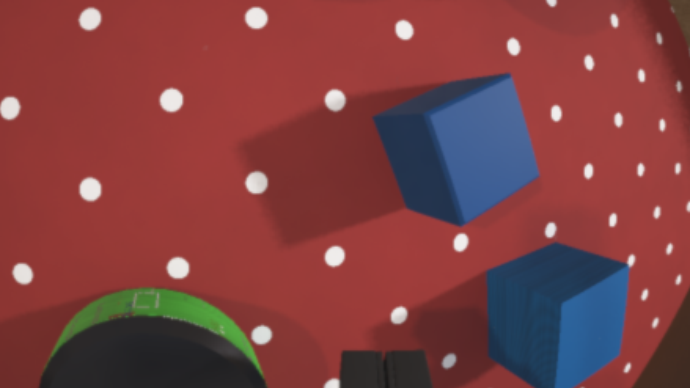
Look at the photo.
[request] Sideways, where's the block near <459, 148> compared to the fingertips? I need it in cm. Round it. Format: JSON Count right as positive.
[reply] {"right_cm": 3}
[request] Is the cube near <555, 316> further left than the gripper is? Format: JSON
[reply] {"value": false}
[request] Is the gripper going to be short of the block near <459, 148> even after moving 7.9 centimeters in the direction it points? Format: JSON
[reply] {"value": false}
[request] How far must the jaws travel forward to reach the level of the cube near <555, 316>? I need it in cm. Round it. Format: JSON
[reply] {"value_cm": 3}
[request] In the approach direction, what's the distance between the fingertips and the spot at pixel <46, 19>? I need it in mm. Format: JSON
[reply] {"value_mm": 68}
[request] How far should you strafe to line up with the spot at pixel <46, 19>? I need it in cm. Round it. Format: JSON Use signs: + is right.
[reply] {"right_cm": -12}
